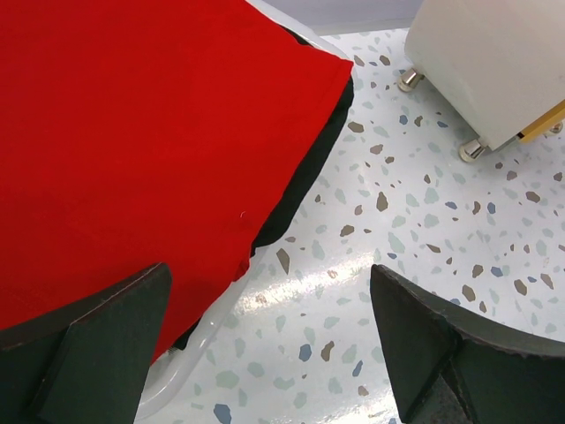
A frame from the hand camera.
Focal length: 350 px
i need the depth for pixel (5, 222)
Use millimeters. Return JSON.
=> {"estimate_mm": 164}
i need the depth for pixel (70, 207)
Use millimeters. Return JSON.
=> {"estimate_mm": 174}
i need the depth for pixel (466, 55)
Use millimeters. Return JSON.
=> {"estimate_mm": 351}
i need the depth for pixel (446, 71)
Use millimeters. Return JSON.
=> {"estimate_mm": 384}
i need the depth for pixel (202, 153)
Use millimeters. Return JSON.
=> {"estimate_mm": 211}
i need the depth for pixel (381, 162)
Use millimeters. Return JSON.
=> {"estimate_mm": 420}
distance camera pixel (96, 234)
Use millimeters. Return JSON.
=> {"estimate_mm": 172}
